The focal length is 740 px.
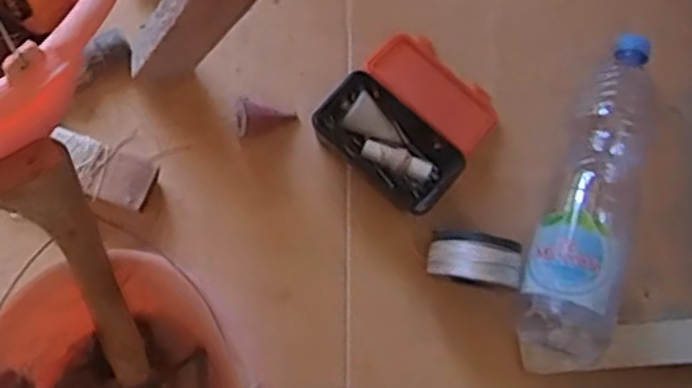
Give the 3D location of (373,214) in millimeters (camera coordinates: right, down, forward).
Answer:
(24, 19, 777)

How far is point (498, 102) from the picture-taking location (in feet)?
2.706

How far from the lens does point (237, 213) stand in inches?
29.75

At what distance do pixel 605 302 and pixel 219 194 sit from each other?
0.369 m

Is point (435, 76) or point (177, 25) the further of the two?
point (435, 76)

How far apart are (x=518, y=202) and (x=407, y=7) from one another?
245 millimetres

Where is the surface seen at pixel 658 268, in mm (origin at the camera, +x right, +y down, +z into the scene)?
(317, 72, 827)

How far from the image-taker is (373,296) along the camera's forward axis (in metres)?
0.771

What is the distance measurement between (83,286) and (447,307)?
0.375m

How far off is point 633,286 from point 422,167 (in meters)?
0.256

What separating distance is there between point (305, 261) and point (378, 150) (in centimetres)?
13.6

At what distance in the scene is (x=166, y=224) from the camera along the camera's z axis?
73.5 cm

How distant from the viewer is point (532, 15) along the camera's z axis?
2.796ft

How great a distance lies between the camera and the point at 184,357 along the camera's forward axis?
0.717 metres

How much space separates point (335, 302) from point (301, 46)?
27.5cm

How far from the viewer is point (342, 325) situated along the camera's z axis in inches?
30.10

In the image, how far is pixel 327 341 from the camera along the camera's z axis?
2.483 ft

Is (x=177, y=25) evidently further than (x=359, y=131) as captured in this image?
No

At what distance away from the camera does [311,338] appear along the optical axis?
2.470 ft

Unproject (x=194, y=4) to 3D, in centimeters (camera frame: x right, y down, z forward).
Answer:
(-12.7, -15.8, 59.2)
